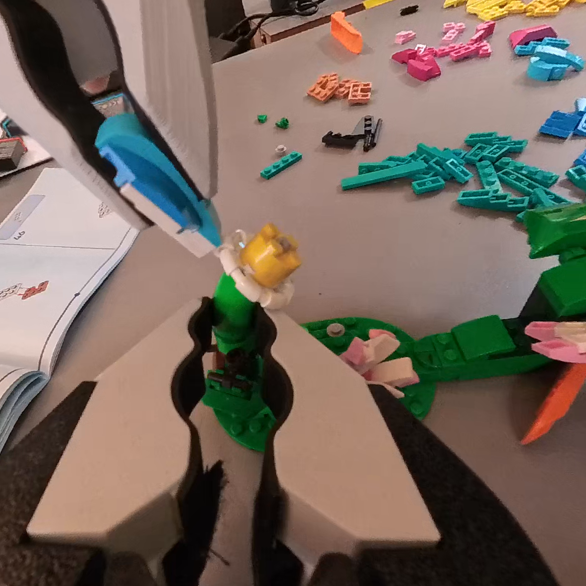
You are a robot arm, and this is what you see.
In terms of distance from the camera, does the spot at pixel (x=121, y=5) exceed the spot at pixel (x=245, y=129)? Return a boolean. False
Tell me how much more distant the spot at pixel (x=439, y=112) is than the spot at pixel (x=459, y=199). 75mm.
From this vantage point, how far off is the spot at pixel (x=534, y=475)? 151mm.
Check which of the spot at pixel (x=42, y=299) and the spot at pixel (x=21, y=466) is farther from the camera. The spot at pixel (x=42, y=299).
